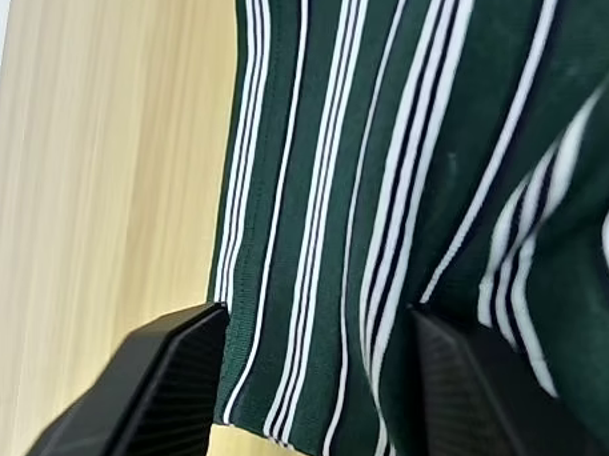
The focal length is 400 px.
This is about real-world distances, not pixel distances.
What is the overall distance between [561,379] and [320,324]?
0.197ft

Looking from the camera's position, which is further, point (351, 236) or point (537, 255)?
point (351, 236)

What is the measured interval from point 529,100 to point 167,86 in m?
0.162

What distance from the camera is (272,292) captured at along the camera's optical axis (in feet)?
0.417

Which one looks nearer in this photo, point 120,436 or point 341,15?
point 120,436

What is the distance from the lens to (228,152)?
0.504 feet

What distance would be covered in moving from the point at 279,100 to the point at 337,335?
0.076 metres

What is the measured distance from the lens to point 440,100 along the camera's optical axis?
91 mm

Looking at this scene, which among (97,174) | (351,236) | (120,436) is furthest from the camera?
(97,174)

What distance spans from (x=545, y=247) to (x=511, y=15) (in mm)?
46

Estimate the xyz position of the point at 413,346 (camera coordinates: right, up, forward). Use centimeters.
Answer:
(2.4, -2.6, 8.6)

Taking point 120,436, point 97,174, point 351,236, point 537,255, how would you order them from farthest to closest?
point 97,174
point 351,236
point 537,255
point 120,436

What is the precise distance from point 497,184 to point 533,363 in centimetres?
3.5

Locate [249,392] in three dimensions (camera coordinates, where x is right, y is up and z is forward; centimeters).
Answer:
(-1.8, -5.4, 12.7)

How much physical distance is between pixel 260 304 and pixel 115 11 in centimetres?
21.3

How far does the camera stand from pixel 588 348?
6.4 centimetres

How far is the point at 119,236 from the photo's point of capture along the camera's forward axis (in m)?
0.208

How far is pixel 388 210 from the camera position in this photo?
0.097 meters

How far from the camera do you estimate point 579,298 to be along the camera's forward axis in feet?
0.214

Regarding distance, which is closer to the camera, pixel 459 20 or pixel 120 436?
pixel 120 436

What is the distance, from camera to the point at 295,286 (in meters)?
0.121

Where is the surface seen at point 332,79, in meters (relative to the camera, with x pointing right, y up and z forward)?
(0.007, 0.039, 0.113)

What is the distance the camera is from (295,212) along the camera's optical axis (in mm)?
125
